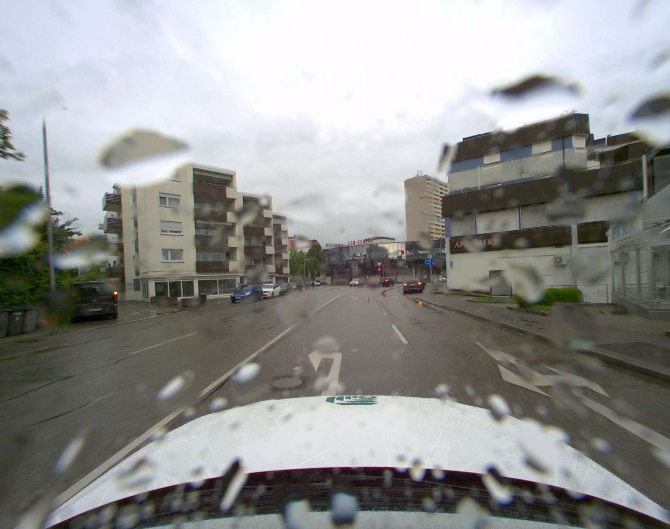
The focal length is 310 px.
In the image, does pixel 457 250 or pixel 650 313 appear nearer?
pixel 650 313

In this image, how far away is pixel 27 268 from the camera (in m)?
12.9

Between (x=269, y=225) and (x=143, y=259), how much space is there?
20101mm

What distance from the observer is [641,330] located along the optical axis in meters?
6.90

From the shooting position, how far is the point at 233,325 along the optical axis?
11546 mm

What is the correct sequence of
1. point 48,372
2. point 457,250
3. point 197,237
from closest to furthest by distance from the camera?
point 48,372
point 457,250
point 197,237

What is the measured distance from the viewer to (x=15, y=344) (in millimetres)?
9550

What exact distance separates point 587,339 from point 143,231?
3554 centimetres

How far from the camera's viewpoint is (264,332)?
31.1 feet

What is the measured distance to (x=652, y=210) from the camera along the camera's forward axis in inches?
494

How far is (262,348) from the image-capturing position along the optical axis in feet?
22.5

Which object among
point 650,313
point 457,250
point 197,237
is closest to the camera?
point 650,313

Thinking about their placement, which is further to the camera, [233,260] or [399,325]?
[233,260]

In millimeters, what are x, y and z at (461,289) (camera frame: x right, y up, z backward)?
(11764, -2352, -28444)

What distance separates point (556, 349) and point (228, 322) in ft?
36.4

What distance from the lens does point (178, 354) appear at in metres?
6.92

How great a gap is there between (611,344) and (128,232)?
143 ft

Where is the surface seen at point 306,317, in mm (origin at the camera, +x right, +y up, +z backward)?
(-1111, -2071, -12271)

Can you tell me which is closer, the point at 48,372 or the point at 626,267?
the point at 48,372

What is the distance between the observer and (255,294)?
2733 centimetres

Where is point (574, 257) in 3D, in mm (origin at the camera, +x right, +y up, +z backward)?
(18983, 531, -24033)

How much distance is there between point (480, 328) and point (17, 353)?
12.4 metres

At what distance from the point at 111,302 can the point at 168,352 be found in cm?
1150
